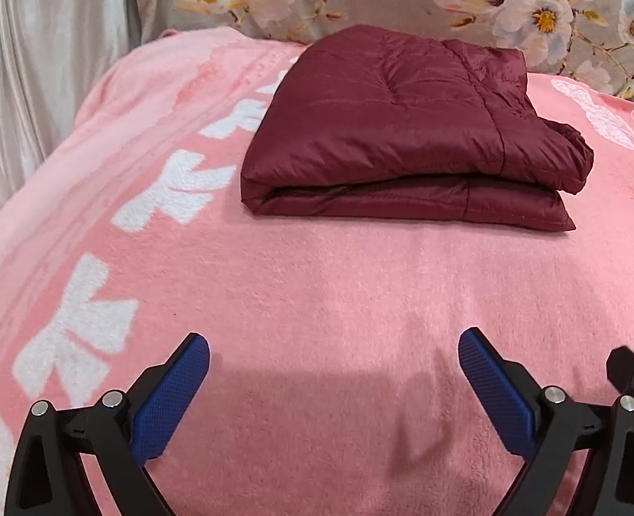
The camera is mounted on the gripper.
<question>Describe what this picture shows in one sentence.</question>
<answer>A gripper with two open fingers is positioned over a soft pink surface with white bow patterns, where a folded, padded maroon item lies in front of a floral backdrop.</answer>
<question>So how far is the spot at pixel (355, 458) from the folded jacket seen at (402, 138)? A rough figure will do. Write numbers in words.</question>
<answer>Sixteen centimetres</answer>
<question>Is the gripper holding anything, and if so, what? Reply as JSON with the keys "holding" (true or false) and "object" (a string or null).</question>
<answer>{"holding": false, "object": null}</answer>
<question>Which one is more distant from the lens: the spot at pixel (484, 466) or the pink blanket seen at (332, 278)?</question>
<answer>The pink blanket seen at (332, 278)</answer>
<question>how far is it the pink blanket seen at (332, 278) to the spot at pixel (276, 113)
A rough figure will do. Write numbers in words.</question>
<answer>Twelve centimetres</answer>
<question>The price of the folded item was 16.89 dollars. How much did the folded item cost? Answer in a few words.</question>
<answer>16.89 dollars</answer>
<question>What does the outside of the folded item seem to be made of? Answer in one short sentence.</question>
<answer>It seems to be made of a smooth, slightly shiny synthetic fabric.</answer>
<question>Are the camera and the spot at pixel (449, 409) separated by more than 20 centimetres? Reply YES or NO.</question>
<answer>NO</answer>
